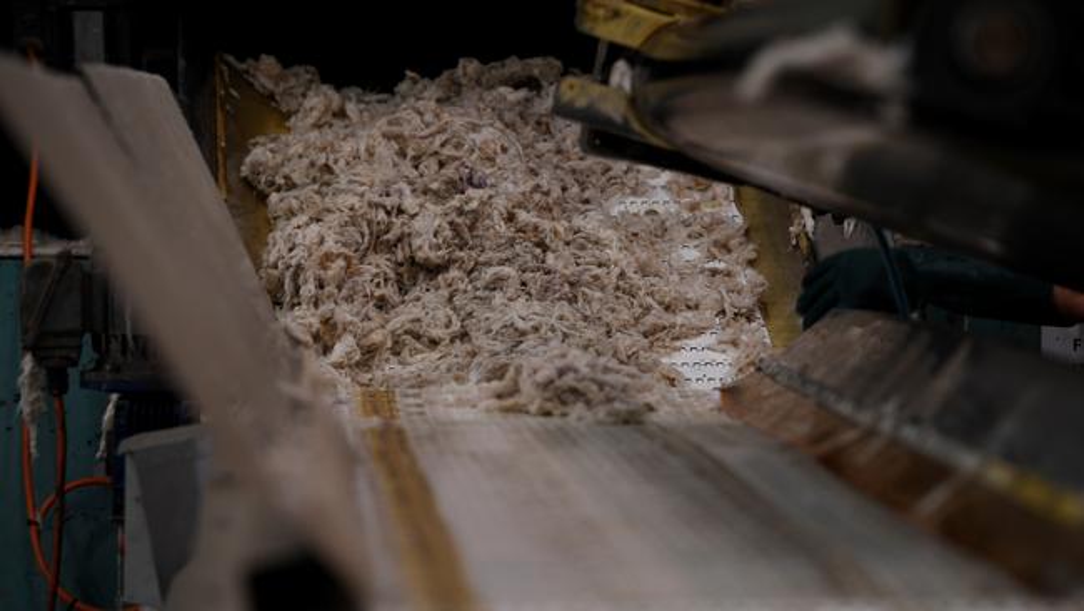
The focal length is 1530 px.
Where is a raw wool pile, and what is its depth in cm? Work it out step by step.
Position in the image: (487, 242)
Endpoints: (247, 162), (762, 343)
Apparent span = sqrt((762 - 247)^2 + (343 - 162)^2) = 546 px
Physical span ≈ 125.0 cm
Distance = focal length * physical span / apparent span = 1530 * 125.0 / 546 = 350.3 cm
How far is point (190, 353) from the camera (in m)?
2.117
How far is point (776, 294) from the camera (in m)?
3.610
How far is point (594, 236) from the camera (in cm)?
356.0
